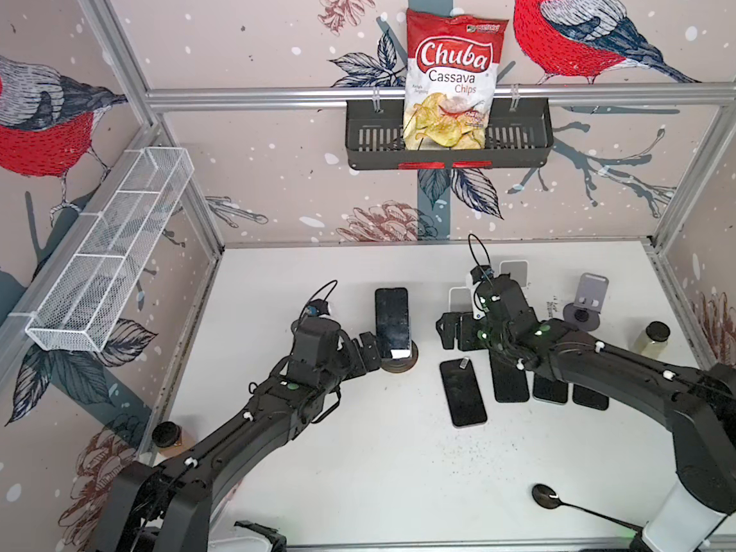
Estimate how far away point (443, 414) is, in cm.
92.9
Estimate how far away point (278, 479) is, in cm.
87.4
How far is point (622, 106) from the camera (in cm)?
99.8
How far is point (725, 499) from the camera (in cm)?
46.4
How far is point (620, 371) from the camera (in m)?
0.552
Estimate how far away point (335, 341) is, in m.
0.696
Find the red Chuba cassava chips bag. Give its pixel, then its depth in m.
(450, 61), 0.845 m
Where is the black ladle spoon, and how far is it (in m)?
(545, 496), 0.810 m
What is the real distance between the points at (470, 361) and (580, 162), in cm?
54.2
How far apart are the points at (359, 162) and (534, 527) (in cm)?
75.0
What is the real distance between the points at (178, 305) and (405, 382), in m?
0.617
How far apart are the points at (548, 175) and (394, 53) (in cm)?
47.1
